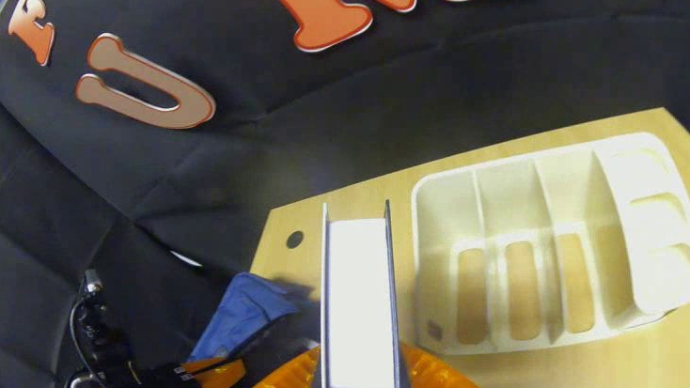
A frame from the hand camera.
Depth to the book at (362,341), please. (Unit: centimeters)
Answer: I'd say 11.4 centimeters.
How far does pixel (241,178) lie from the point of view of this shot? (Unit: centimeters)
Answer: The depth is 69.6 centimeters.
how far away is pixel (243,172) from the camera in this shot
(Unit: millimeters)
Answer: 678 millimeters.
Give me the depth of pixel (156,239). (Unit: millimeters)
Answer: 823 millimeters.
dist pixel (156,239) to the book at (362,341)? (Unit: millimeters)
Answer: I'd say 941 millimeters.
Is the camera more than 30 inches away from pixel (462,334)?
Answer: No
